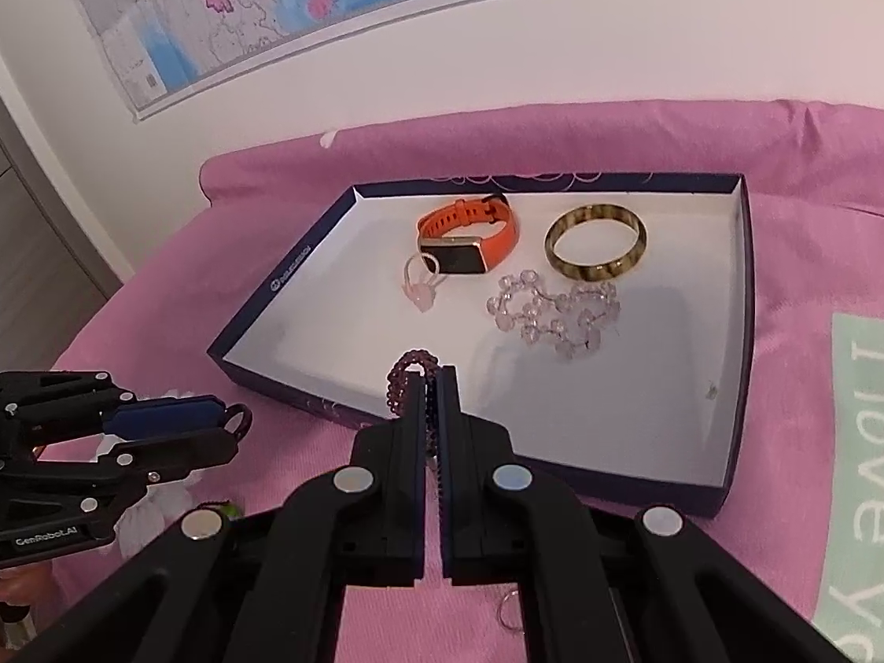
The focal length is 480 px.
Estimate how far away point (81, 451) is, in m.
0.290
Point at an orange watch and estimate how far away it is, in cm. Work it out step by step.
Position in the image: (460, 256)
Opposite edges: (417, 242), (518, 230)
Size in pixels = √((518 - 417)² + (242 - 230)²) = 102 px
Physical size ≈ 6.3 cm
Depth = focal length · physical size / size in pixels = 480 · 6.3 / 102 = 29.6 cm
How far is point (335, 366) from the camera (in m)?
0.281
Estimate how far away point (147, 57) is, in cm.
57.1
